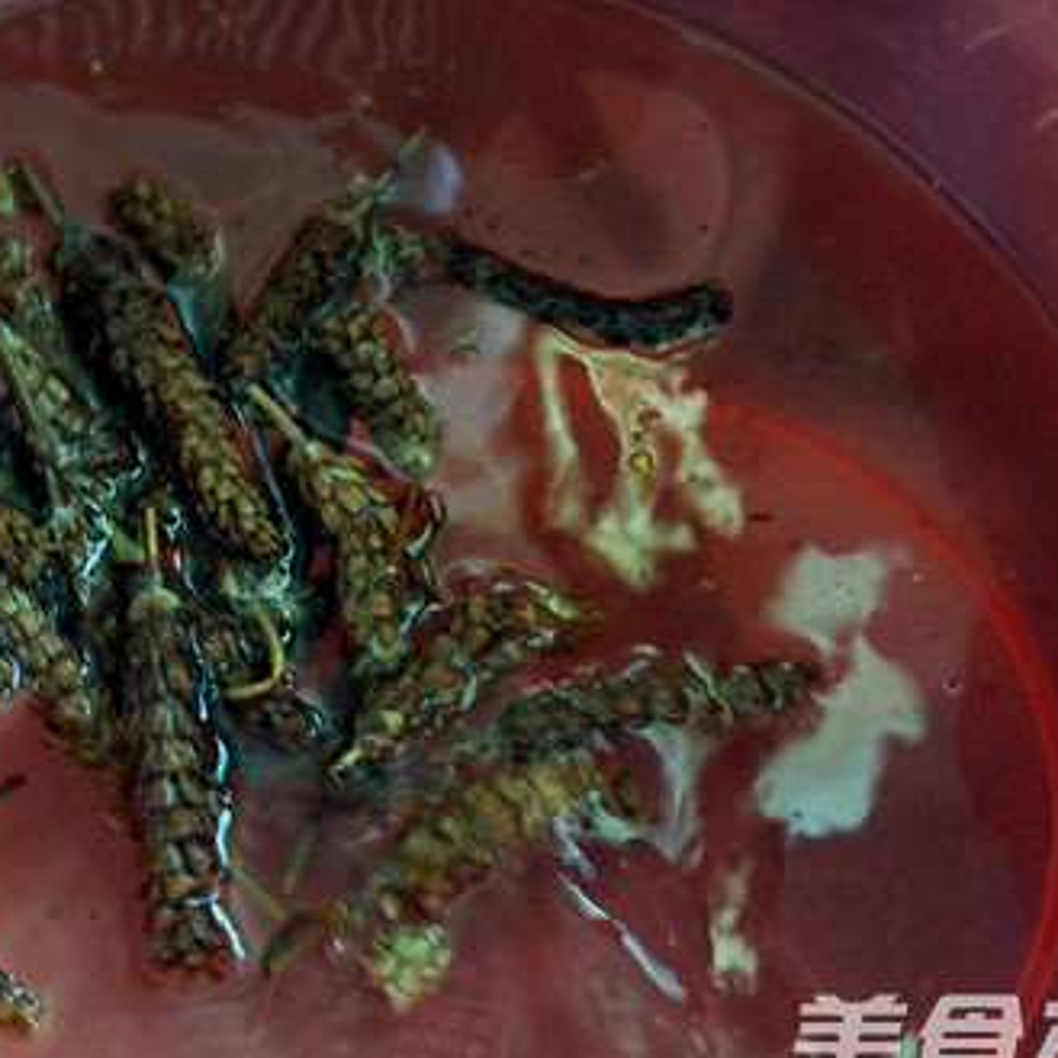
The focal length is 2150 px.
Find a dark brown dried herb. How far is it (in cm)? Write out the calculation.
Location: (178, 786)
Opposite edges: (149, 535), (197, 975)
Span in the image = sqrt((197 - 149)**2 + (975 - 535)**2) = 443 px
Actual span ~ 6.5 cm
Distance from the camera = focal length * actual span / span in the image = 2150 * 6.5 / 443 = 31.5 cm
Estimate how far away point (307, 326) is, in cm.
35.1
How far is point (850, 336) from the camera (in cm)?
37.2
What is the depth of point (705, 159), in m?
0.38
